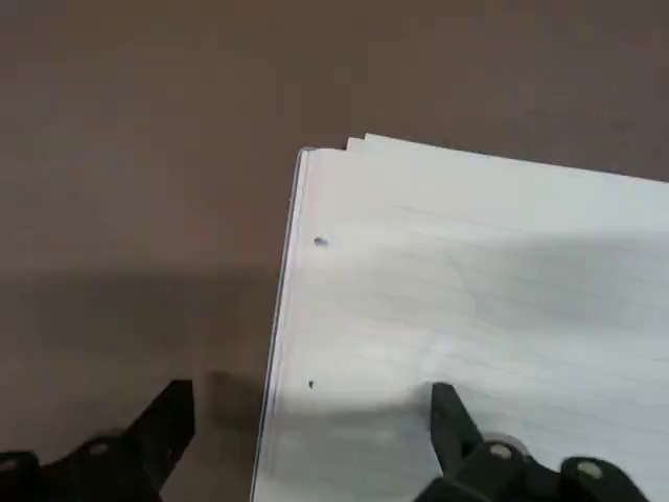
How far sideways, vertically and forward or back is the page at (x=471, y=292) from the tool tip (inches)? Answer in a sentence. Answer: In gripper coordinates, the offset from the fingertips to the page at (x=471, y=292) is 2.2 in right, 1.6 in up and 0.3 in back.
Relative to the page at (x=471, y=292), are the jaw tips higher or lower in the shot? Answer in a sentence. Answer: In the shot, the jaw tips appear lower than the page at (x=471, y=292).
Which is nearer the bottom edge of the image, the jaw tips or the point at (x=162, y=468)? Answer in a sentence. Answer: The point at (x=162, y=468) is nearer the bottom of the image than the jaw tips.
